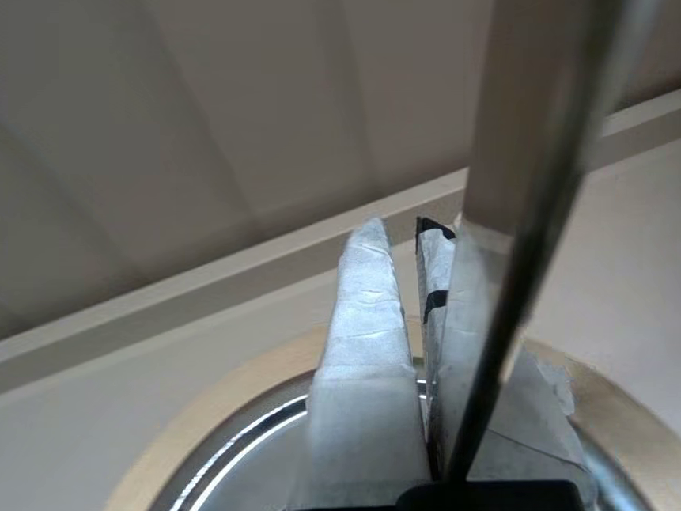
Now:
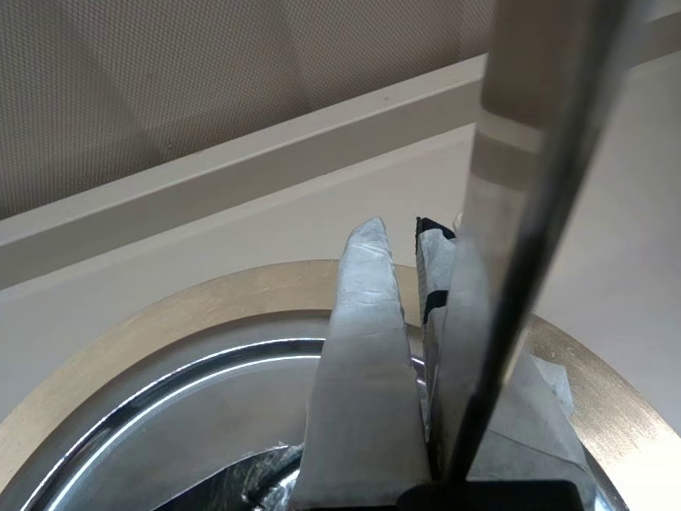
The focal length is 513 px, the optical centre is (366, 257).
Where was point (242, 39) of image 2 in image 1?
[333, 146]
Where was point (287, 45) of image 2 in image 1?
[366, 149]
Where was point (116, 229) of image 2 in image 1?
[234, 293]
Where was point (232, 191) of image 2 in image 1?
[323, 261]
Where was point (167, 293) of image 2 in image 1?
[274, 343]
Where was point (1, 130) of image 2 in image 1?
[153, 220]
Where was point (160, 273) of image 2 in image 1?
[267, 327]
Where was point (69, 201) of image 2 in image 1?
[201, 271]
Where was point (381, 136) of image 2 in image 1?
[439, 214]
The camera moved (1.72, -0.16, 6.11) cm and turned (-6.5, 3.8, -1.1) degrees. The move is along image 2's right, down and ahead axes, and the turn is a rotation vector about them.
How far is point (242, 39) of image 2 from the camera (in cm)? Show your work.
In image 1: (333, 146)
Lens distortion: small
Without the rotation = (333, 146) rotated by (6.5, -3.8, 1.1) degrees = (300, 81)
Shift in x = 300 − 242 = 58 px
Pixels from centre = 300 − 366 = -66 px
Depth = (focal length × move right − pixels from centre × move ahead) / shift = (513 × 1.72 − (-66) × 6.11) / 58 = (882.36 − (-403.26)) / 58 = 1285.62 / 58 = 22.2 cm
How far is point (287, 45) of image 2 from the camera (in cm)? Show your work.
In image 1: (366, 149)
Lens distortion: small
Without the rotation = (366, 149) rotated by (6.5, -3.8, 1.1) degrees = (334, 86)
Shift in x = 334 − 287 = 47 px
Pixels from centre = 334 − 366 = -32 px
Depth = (focal length × move right − pixels from centre × move ahead) / shift = (513 × 1.72 − (-32) × 6.11) / 47 = (882.36 − (-195.52)) / 47 = 1077.88 / 47 = 22.9 cm
